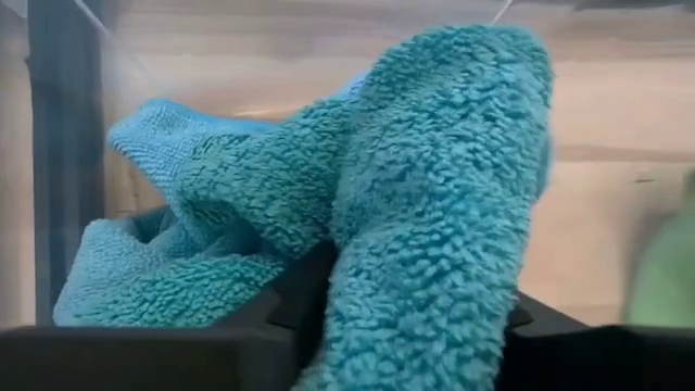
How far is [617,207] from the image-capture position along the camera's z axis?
8.39 inches

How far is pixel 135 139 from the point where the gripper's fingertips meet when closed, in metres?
0.111

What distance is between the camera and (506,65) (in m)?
0.076

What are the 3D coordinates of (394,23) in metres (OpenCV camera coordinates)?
(0.025, -0.098, 0.196)

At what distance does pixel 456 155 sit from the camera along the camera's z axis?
67 mm

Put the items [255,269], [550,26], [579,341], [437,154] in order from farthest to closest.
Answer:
1. [550,26]
2. [255,269]
3. [437,154]
4. [579,341]

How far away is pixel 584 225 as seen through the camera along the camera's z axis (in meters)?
0.211

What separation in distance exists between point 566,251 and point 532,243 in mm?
23

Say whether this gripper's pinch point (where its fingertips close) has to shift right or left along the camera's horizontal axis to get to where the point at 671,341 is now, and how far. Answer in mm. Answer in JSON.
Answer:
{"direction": "right", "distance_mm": 23}

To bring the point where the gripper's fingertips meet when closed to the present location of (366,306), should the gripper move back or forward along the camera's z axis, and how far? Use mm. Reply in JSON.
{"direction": "back", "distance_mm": 48}

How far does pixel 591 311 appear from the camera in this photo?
0.696ft

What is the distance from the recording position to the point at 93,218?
0.590ft

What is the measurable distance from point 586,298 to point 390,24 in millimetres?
200

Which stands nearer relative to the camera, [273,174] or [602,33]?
[273,174]

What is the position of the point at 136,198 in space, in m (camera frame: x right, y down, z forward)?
(-0.112, 0.000, 0.183)

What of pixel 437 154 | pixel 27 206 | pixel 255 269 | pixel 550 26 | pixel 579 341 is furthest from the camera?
pixel 550 26

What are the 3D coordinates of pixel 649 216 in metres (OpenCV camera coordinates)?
(0.185, 0.011, 0.214)

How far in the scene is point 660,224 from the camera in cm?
21.3

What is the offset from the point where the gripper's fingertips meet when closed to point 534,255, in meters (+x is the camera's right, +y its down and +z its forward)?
(0.100, 0.015, 0.098)

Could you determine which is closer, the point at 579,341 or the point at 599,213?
the point at 579,341

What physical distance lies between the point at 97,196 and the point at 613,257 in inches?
11.66

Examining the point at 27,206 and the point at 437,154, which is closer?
the point at 437,154

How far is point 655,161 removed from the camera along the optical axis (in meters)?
0.215

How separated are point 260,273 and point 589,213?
0.670ft

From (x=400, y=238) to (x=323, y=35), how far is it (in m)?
0.162

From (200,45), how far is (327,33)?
0.068 metres

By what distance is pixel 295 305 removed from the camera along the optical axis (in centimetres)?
6.6
